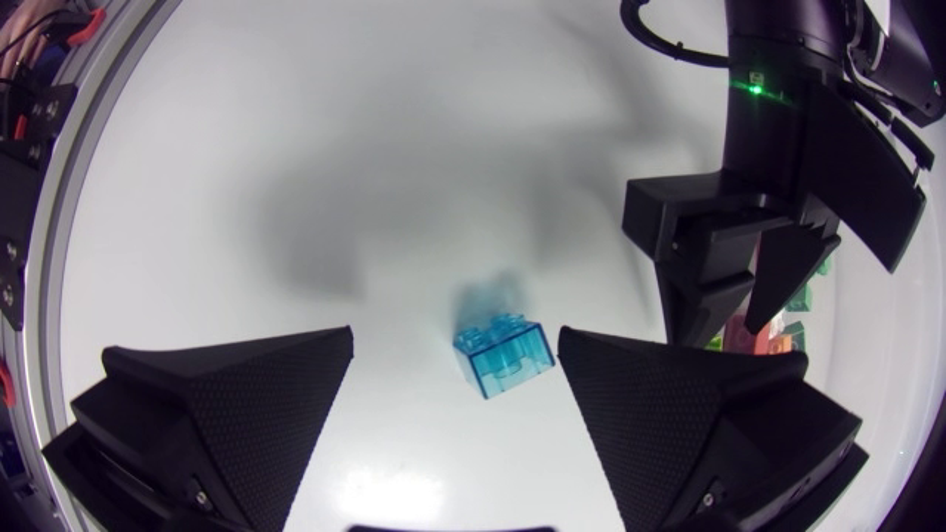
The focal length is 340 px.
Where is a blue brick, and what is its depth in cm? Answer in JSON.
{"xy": [504, 355], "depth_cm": 12.2}
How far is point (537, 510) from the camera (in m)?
0.14
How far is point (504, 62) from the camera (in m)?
0.17
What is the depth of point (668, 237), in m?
0.09
